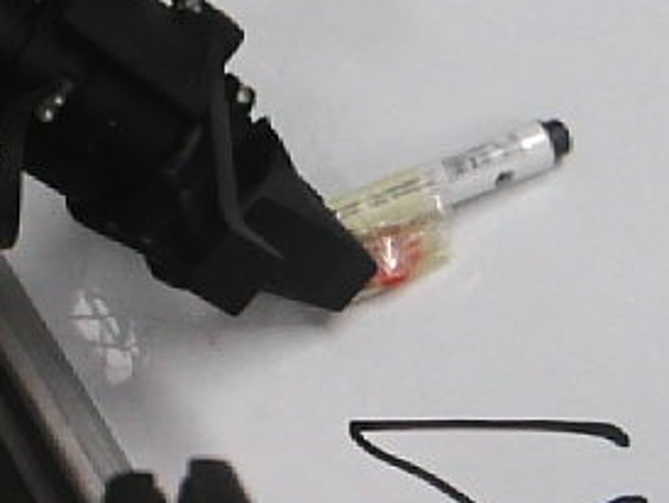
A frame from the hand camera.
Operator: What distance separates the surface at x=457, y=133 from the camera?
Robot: 16.4 in
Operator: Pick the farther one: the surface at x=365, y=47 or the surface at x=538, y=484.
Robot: The surface at x=365, y=47
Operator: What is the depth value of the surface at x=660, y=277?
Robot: 14.9 in
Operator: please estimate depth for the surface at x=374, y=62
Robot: 17.3 in
